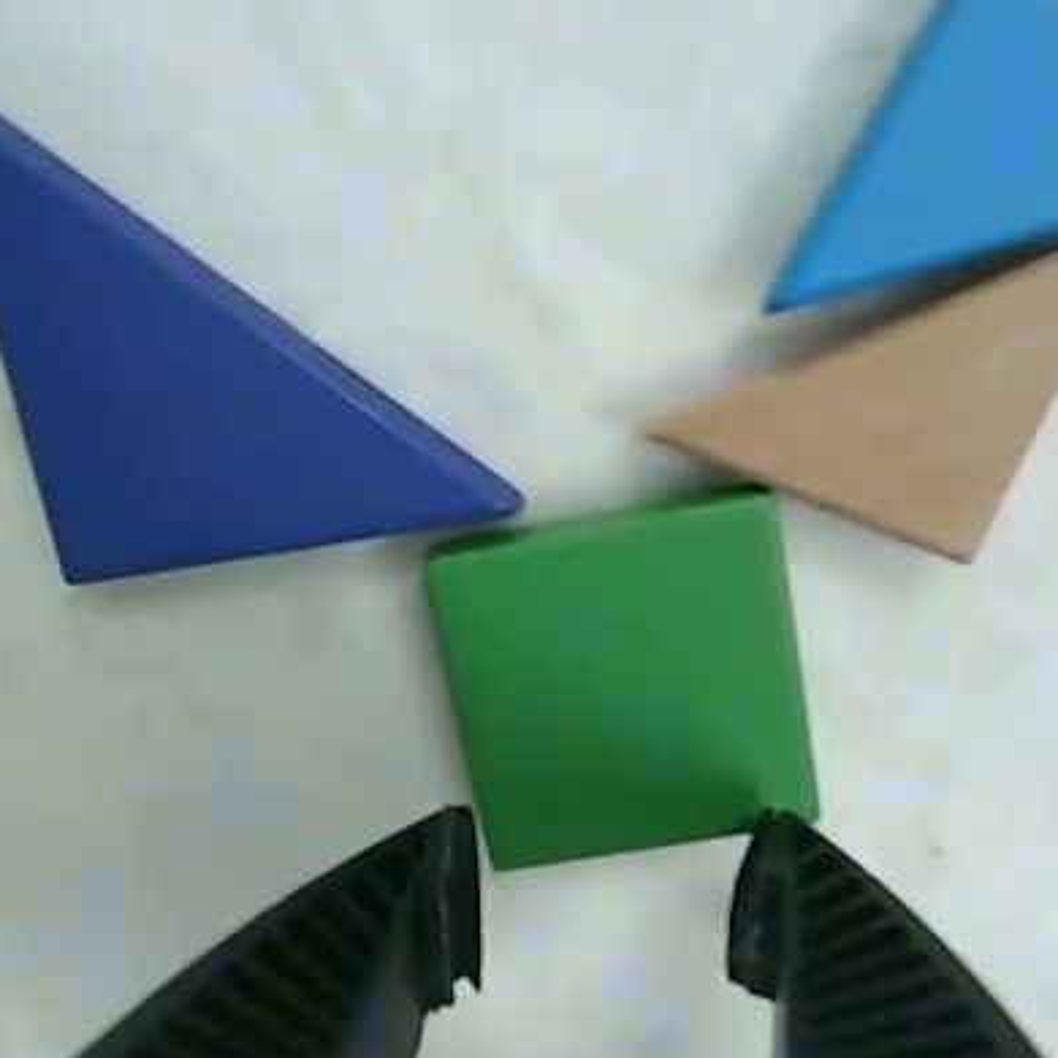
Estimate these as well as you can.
Q: What's the minimum gripper opening that fits around the green square?
A: 1.4in
Q: What's the depth to the dark blue triangle at pixel (166, 383)?
A: 4.6in
Q: Range to the tan triangle at pixel (912, 408)?
A: 4.4in
